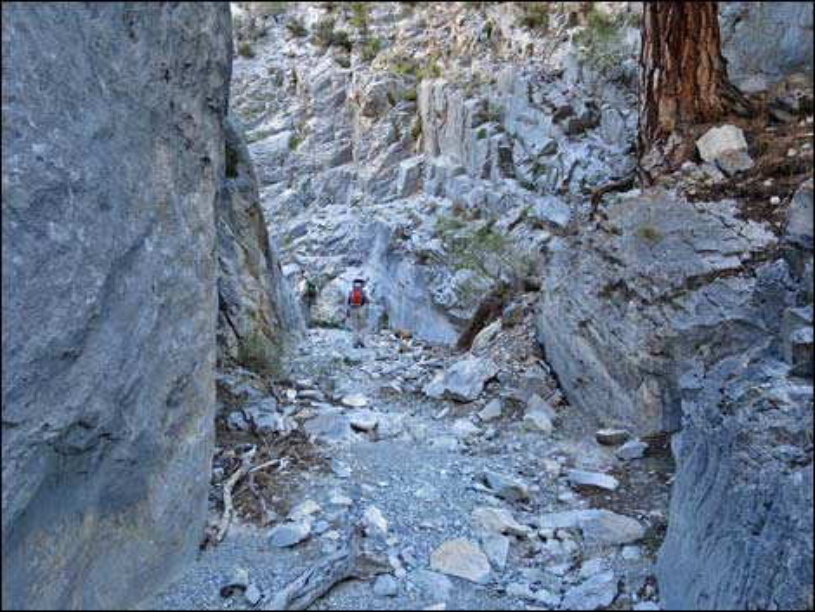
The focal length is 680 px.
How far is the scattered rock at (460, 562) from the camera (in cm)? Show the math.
Opposite edges: (431, 553), (491, 570)
Physical size ~ 29.6 cm
Size in the image = sqrt((491 - 431)**2 + (570 - 553)**2) = 62 px
Depth = focal length * physical size / size in the image = 680 * 29.6 / 62 = 324.6 cm
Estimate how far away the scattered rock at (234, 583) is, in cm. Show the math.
Opposite edges: (246, 569), (223, 596)
Physical size ~ 14.7 cm
Size in the image = sqrt((246 - 223)**2 + (596 - 569)**2) = 35 px
Depth = focal length * physical size / size in the image = 680 * 14.7 / 35 = 285.6 cm
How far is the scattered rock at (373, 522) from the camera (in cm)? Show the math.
Opposite edges: (374, 505), (374, 535)
Physical size ~ 15.5 cm
Size in the image = 535 - 505 = 30 px
Depth = focal length * physical size / size in the image = 680 * 15.5 / 30 = 351.3 cm
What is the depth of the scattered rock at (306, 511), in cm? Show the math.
Opposite edges: (289, 519), (318, 503)
Physical size ~ 17.1 cm
Size in the image = sqrt((318 - 289)**2 + (519 - 503)**2) = 33 px
Depth = focal length * physical size / size in the image = 680 * 17.1 / 33 = 352.4 cm
